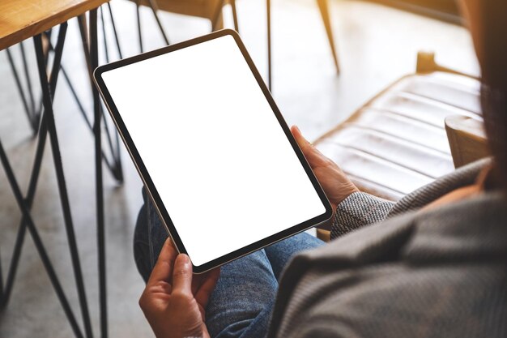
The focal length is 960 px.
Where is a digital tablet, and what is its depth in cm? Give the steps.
Pixel: (210, 149)
Opposite edges: (147, 54), (274, 241)
Apparent size = √((274 - 147)² + (241 - 54)²) = 226 px
Actual size ≈ 24.5 cm
Depth = focal length · actual size / apparent size = 960 · 24.5 / 226 = 104.1 cm
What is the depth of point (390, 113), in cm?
142.0
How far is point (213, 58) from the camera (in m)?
1.077
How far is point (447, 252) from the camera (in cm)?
72.2
